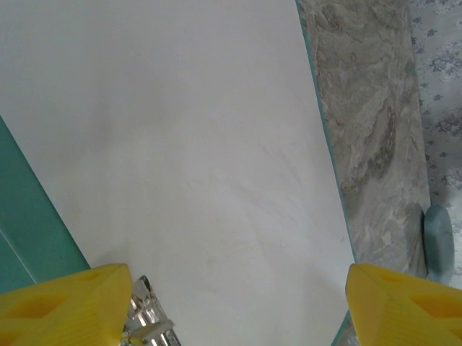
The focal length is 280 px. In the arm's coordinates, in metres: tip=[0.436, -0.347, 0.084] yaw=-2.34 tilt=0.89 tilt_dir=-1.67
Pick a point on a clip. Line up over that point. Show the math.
Clip: at (148, 317)
Going straight down, the gripper lands at: (150, 251)
Error right in the image ≈ -0.005 m
Error up in the image ≈ -0.028 m
Image right, in the arm's axes = (cos(yaw), sin(yaw)) = (cos(-2.34), sin(-2.34)) = (-0.696, -0.718)
Image up, in the arm's axes = (-sin(yaw), cos(yaw)) = (0.718, -0.696)
Move = error right × image right + error up × image up = -0.005 × (-0.696, -0.718) + (-0.028) × (0.718, -0.696) = (-0.017, 0.023) m
Goal = tip + move = (0.436, -0.347) + (-0.017, 0.023) = (0.419, -0.324) m
Distance to move = √((-0.017)² + 0.023²) = 0.029 m
Lined up already (within 0.02 m)? 0.029 ≥ 0.02, so no
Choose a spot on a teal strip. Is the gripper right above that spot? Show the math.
Teal strip: at (29, 231)
Going straight down, the gripper lands at: (150, 251)
Error right in the image ≈ -0.049 m
Error up in the image ≈ 0.015 m
Image right, in the arm's axes = (cos(yaw), sin(yaw)) = (cos(-2.34), sin(-2.34)) = (-0.696, -0.718)
Image up, in the arm's axes = (-sin(yaw), cos(yaw)) = (0.718, -0.696)
Move = error right × image right + error up × image up = -0.049 × (-0.696, -0.718) + 0.015 × (0.718, -0.696) = (0.045, 0.025) m
Goal = tip + move = (0.436, -0.347) + (0.045, 0.025) = (0.481, -0.322) m
Distance to move = √(0.045² + 0.025²) = 0.051 m
Lined up (within 0.02 m)? 0.051 ≥ 0.02, so no
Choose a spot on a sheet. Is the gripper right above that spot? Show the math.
Sheet: at (195, 144)
Going straight down, the gripper lands at: (150, 251)
Error right in the image ≈ 0.024 m
Error up in the image ≈ 0.055 m
Image right, in the arm's axes = (cos(yaw), sin(yaw)) = (cos(-2.34), sin(-2.34)) = (-0.696, -0.718)
Image up, in the arm's axes = (-sin(yaw), cos(yaw)) = (0.718, -0.696)
Move = error right × image right + error up × image up = 0.024 × (-0.696, -0.718) + 0.055 × (0.718, -0.696) = (0.023, -0.056) m
Goal = tip + move = (0.436, -0.347) + (0.023, -0.056) = (0.459, -0.403) m
Distance to move = √(0.023² + (-0.056)²) = 0.061 m
Lined up (within 0.02 m)? 0.061 ≥ 0.02, so no
